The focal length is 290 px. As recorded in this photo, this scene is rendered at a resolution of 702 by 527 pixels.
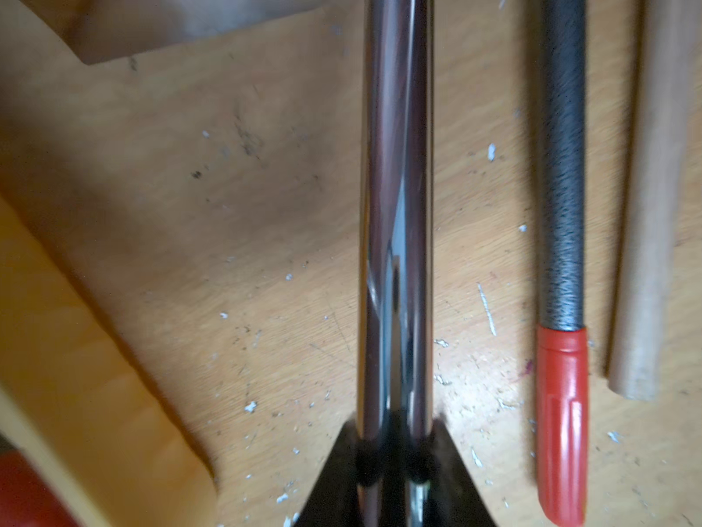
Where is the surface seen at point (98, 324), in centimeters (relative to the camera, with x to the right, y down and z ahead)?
(-14.5, 3.3, 19.1)

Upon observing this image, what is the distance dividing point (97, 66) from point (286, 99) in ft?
0.333

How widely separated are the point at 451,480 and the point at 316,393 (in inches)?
5.08

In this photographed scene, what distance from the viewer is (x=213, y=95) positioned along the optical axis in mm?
171

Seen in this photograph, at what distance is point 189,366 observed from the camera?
0.628ft

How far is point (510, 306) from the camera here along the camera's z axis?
0.538 feet

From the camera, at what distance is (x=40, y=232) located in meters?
0.191

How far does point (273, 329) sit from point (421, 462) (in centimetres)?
12.6

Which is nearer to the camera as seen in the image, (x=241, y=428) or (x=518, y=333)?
(x=518, y=333)

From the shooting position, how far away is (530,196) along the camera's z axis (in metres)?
0.156

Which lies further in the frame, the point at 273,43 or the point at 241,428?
the point at 241,428

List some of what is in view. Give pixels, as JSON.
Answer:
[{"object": "shaft", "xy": [395, 205]}]

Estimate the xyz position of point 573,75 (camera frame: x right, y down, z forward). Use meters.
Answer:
(0.103, -0.081, 0.125)

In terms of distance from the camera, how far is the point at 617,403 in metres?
0.164

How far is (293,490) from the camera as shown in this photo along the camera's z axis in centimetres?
19.4

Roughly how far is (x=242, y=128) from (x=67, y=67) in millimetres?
95

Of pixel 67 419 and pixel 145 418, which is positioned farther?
pixel 145 418

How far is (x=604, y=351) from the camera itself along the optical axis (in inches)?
6.37
